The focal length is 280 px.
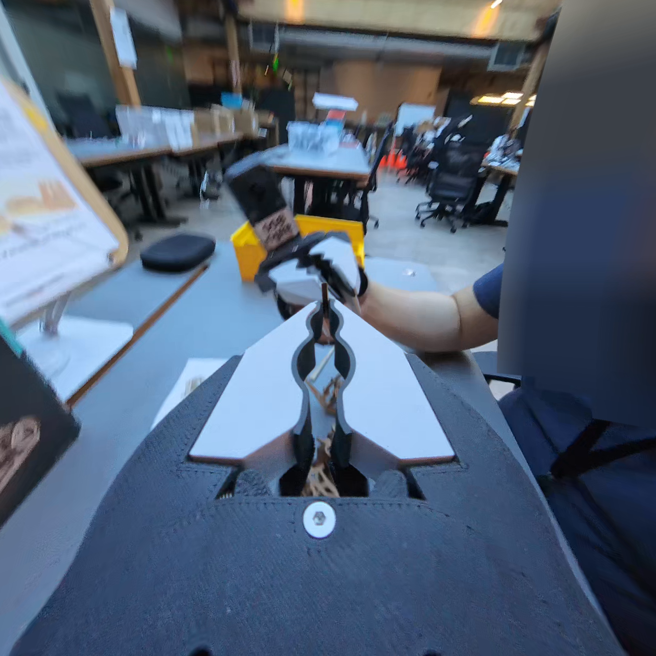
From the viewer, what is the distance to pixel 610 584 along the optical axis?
0.284 m

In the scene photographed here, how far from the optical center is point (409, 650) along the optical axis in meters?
0.037

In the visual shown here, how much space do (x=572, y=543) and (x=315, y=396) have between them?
1.107 feet

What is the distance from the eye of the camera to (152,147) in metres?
2.373

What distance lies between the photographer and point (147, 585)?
0.140ft

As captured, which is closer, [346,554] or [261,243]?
[346,554]

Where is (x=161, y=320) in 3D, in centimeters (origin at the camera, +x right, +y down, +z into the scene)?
(-30.5, -1.4, 50.5)

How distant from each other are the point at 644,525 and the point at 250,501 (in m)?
0.382

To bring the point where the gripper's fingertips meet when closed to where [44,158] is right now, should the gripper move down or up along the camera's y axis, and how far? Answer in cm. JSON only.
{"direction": "up", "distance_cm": 19.6}

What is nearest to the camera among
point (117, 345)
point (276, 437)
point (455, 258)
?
point (276, 437)

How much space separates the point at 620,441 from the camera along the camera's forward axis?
0.274m

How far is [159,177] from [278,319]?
514.5 cm

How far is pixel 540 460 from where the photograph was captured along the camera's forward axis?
0.352m

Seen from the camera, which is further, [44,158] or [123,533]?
[44,158]

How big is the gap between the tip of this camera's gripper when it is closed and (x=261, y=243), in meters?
0.163

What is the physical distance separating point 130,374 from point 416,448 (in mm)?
457

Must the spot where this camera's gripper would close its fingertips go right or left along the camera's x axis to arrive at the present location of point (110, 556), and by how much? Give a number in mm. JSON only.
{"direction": "left", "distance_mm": 38}

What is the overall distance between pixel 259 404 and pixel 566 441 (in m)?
0.399

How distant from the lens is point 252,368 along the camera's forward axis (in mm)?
90

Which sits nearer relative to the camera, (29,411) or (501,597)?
(501,597)

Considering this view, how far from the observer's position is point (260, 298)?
1.949ft

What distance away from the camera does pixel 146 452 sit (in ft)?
0.216

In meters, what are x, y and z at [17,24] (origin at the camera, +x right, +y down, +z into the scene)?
(-3.877, -3.791, 3.441)

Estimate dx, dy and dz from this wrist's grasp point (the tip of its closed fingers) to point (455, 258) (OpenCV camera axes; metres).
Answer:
(1.332, -0.708, 2.719)

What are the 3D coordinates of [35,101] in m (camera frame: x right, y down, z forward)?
(-3.900, -3.020, 3.673)

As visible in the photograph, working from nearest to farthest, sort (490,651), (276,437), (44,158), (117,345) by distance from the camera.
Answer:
(490,651) → (276,437) → (44,158) → (117,345)

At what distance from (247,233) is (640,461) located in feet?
2.395
